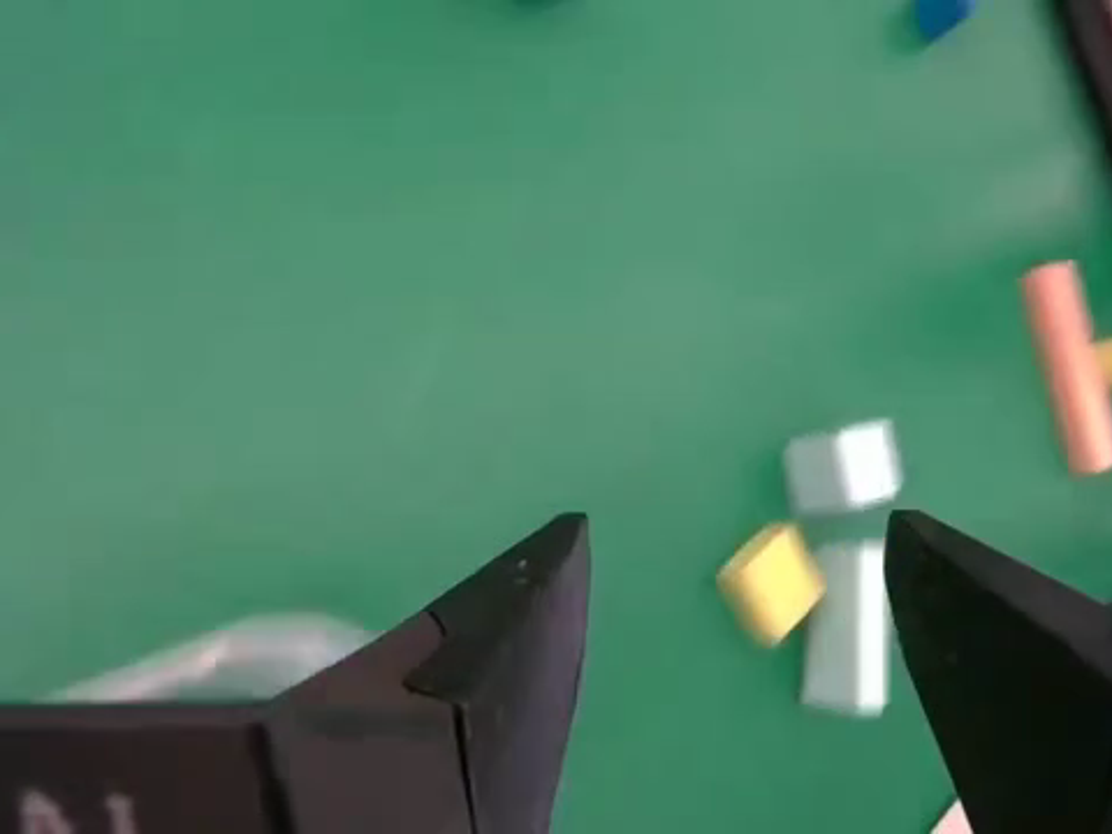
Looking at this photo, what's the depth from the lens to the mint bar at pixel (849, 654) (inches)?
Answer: Roughly 11.2 in
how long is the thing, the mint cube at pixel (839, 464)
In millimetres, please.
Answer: Roughly 46 mm
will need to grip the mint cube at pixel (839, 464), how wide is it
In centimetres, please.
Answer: Roughly 3.2 cm
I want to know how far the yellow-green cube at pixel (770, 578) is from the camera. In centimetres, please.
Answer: Roughly 27.9 cm
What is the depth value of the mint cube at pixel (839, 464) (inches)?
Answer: Roughly 11.3 in
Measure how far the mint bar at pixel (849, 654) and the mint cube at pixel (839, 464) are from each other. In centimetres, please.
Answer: Roughly 7.2 cm
